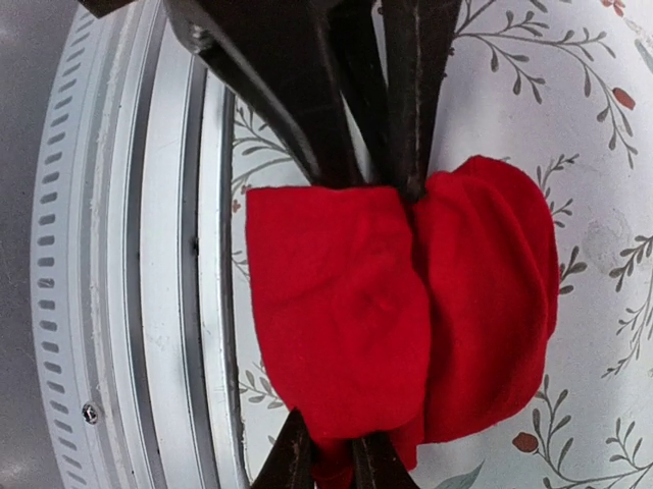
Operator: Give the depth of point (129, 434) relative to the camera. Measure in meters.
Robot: It's about 0.122 m away.
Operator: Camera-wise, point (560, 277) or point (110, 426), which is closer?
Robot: Point (560, 277) is in front.
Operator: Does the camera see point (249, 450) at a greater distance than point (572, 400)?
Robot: yes
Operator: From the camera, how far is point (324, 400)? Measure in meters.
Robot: Looks like 0.072 m.
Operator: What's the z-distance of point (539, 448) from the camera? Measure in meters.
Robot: Approximately 0.091 m.
